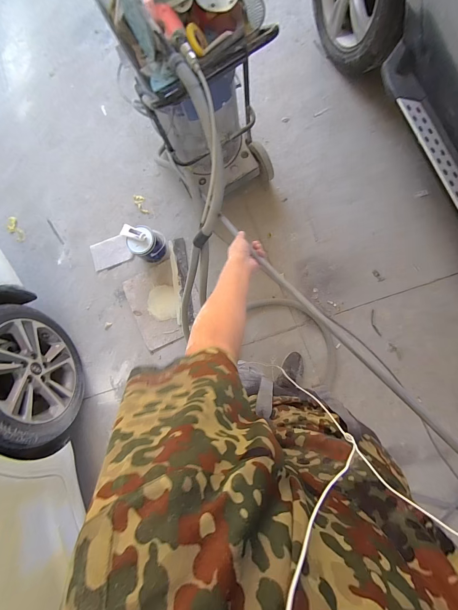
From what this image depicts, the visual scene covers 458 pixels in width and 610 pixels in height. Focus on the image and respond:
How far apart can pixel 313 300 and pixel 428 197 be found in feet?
2.308

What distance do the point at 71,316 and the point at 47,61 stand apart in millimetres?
1557

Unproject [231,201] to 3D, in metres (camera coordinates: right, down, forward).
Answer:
(0.012, -0.508, 1.365)

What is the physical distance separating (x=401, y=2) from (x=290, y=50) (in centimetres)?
62.7

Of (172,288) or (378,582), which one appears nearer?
(378,582)

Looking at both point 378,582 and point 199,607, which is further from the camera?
point 378,582

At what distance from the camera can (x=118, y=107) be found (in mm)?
1567

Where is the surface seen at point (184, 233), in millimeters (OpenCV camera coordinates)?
(-235, -375, 1465)

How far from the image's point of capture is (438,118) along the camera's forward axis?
1059 mm

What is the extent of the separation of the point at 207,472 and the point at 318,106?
1.752 metres

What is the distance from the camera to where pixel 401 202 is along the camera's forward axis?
1322mm

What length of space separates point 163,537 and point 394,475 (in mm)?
508

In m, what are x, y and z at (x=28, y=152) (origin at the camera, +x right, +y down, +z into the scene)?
(-1.172, -0.892, 1.628)

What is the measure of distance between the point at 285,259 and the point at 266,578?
52.49 inches

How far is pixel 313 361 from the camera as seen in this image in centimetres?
132.7

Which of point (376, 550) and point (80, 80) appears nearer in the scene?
point (376, 550)

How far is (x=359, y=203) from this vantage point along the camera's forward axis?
136.4 centimetres

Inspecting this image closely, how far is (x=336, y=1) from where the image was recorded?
4.162ft

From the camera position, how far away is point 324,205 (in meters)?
1.377

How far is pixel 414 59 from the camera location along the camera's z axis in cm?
104.5

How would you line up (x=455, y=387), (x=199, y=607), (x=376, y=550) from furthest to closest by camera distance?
1. (x=455, y=387)
2. (x=376, y=550)
3. (x=199, y=607)

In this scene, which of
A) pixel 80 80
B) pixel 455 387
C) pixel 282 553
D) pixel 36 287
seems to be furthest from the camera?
pixel 80 80

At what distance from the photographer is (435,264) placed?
129.4 cm
